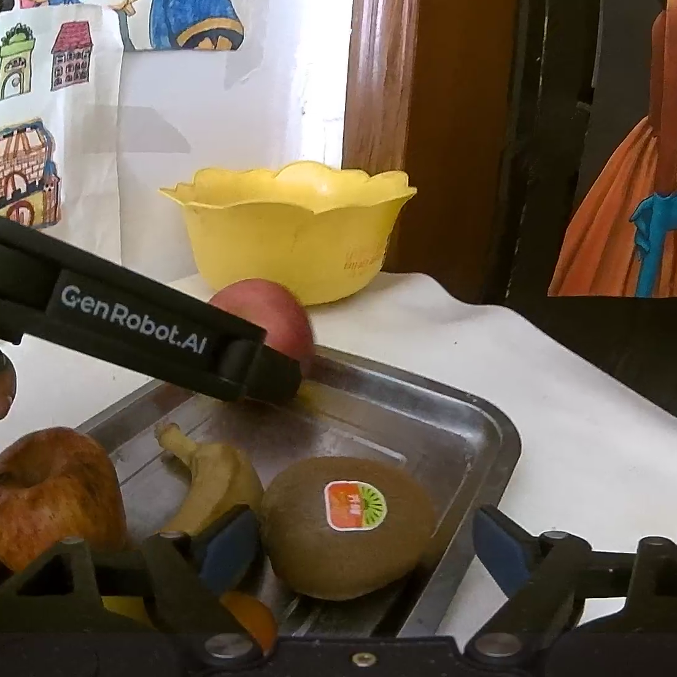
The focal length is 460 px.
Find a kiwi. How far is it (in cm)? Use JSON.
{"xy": [326, 563], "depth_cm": 14.3}
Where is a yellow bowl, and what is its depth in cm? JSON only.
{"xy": [309, 227], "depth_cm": 29.7}
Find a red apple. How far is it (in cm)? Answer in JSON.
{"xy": [50, 488], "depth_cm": 13.1}
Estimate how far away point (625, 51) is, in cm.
46.6
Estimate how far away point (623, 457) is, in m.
0.250
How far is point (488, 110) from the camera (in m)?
0.470
